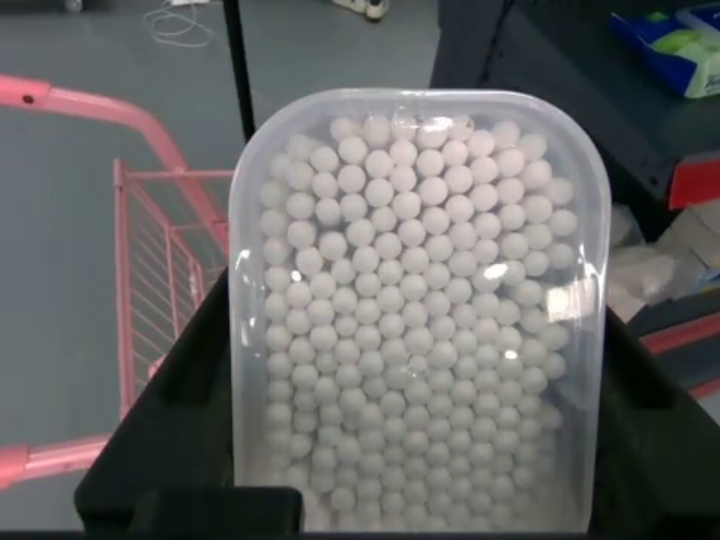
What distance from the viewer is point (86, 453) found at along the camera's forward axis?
0.330m

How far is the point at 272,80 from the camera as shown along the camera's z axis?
76.36 inches

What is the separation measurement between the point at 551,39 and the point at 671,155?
197mm

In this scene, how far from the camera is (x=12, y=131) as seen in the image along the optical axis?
5.375 feet

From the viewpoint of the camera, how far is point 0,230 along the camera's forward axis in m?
1.424

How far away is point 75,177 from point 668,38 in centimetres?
161.0

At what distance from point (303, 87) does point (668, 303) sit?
1.512m

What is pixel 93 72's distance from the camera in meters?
1.896

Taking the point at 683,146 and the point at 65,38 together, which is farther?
the point at 65,38

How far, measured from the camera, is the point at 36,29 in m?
2.002

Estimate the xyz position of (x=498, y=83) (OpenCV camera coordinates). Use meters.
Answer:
(0.173, -0.232, 0.617)

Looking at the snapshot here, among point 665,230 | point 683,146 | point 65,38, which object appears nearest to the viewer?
point 683,146

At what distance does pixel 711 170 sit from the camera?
44.2cm

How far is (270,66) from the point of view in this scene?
1.984 metres

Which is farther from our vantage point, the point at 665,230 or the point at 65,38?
the point at 65,38

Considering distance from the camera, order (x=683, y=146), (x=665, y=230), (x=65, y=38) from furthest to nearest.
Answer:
(x=65, y=38) > (x=665, y=230) > (x=683, y=146)

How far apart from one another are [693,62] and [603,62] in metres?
0.081

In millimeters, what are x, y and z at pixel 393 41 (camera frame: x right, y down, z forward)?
(148, -988, 2149)

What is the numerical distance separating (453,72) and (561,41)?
0.188 m

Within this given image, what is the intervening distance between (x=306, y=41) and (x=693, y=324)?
71.40 inches

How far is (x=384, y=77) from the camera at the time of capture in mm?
2009

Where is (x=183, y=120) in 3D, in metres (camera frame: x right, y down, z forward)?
(-0.638, -0.541, 1.803)
